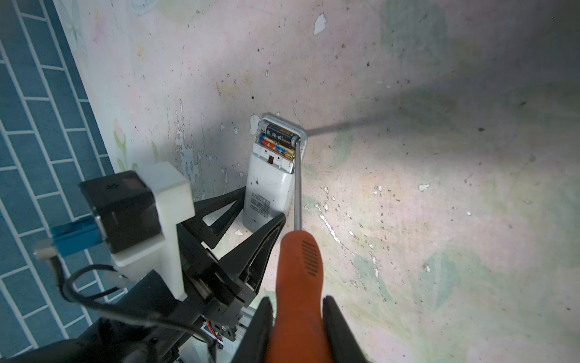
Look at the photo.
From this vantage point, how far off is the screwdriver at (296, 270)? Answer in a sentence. I'd estimate 8.4 centimeters.
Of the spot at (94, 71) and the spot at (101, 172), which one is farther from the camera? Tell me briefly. Looks like the spot at (101, 172).
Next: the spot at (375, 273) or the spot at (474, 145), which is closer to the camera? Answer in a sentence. The spot at (474, 145) is nearer the lens.
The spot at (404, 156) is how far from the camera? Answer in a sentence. The spot at (404, 156) sits about 15.0 centimeters away.
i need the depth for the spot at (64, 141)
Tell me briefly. 46.9 centimeters from the camera.
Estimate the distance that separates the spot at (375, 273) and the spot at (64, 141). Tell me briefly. Straight line: 69.0 centimeters.
